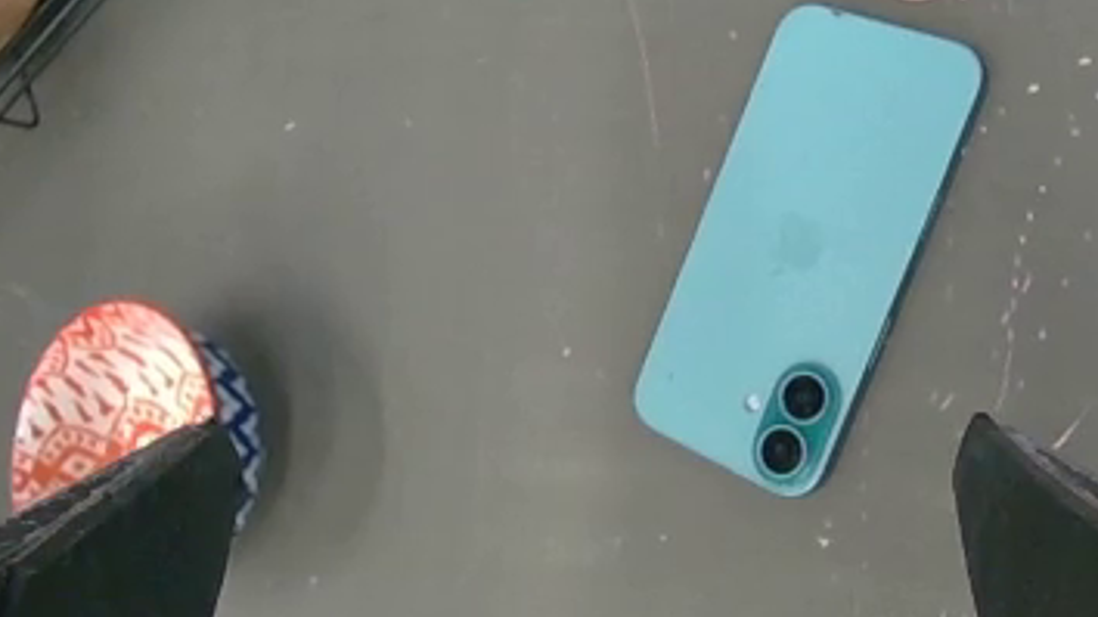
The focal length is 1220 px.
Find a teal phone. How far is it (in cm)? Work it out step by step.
Pixel: (857, 119)
Opposite edges: (719, 463), (894, 25)
Apparent span = √((894 − 719)² + (463 − 25)²) = 472 px
Physical span ≈ 14.6 cm
Depth = focal length × physical span ÷ apparent span = 1220 × 14.6 ÷ 472 = 37.7 cm
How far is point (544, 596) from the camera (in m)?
0.416
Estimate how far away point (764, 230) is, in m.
0.387
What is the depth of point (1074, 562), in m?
0.113
